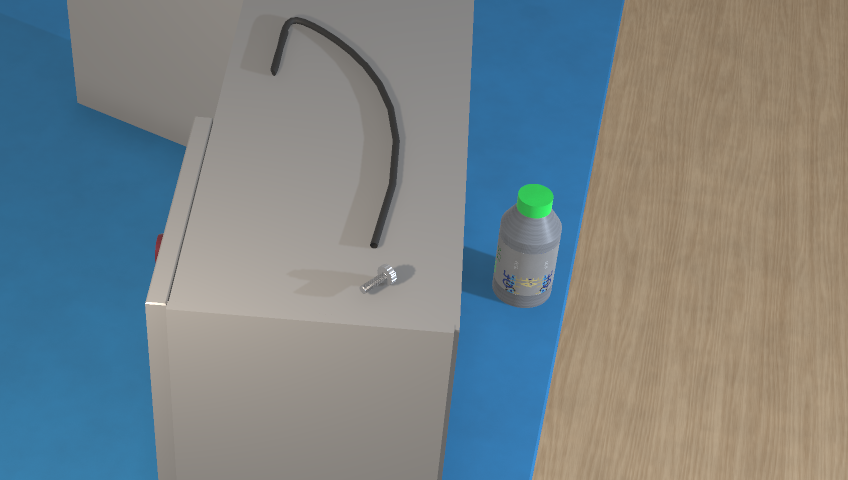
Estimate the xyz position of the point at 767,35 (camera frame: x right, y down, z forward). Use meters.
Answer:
(0.718, -0.428, 3.196)

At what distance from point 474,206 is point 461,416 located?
0.866 feet

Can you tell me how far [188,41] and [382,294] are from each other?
0.466 meters

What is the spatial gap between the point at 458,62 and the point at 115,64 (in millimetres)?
396

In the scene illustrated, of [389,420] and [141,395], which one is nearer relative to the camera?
[389,420]

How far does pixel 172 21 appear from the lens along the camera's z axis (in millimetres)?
1384

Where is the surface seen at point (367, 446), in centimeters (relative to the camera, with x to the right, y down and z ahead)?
(-4.0, 14.6, 107.8)

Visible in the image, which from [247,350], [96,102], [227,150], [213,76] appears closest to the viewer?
[247,350]

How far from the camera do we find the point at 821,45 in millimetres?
3182

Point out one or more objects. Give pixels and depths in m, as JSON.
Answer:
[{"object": "bolt", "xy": [382, 277], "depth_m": 1.020}]

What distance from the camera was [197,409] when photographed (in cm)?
106.1

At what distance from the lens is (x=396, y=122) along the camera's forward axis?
3.788 ft

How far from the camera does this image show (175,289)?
3.319ft

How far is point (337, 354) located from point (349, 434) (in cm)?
8.1

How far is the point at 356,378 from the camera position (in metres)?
1.032

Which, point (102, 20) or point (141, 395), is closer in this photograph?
point (141, 395)

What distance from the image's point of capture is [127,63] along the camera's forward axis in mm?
1446

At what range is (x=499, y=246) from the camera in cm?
132.3
